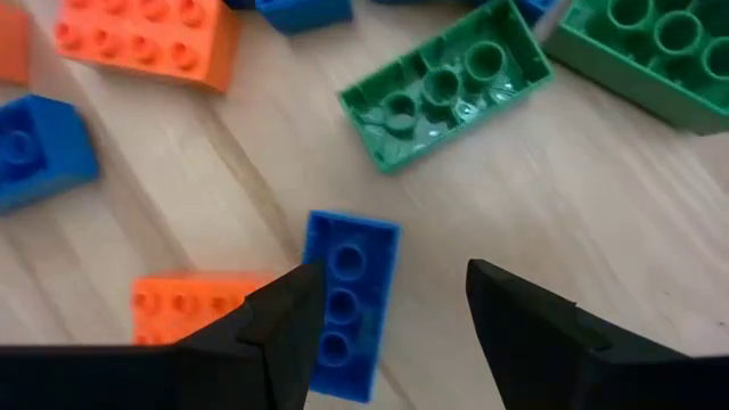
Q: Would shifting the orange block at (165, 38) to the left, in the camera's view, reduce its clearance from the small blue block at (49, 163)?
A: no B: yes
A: B
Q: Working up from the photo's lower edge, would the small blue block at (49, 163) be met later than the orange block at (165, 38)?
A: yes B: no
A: B
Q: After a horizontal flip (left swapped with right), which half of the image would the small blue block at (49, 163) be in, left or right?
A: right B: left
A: A
